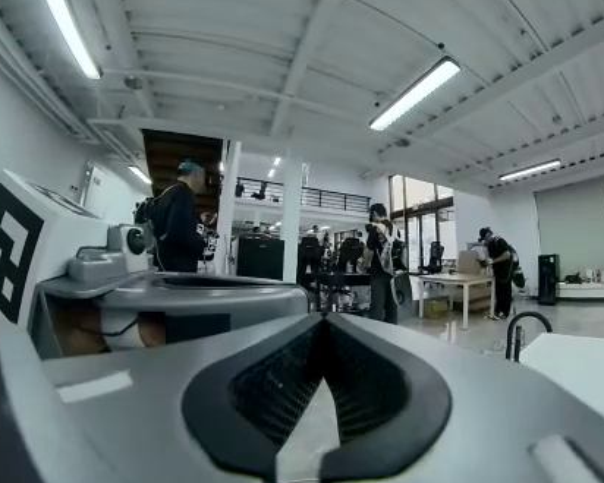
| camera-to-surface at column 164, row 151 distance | 278.1 centimeters |
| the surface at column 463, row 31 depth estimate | 89.1 centimeters |
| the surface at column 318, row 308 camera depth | 281.7 centimeters |
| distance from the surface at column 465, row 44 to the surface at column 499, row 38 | 27.7 centimeters |
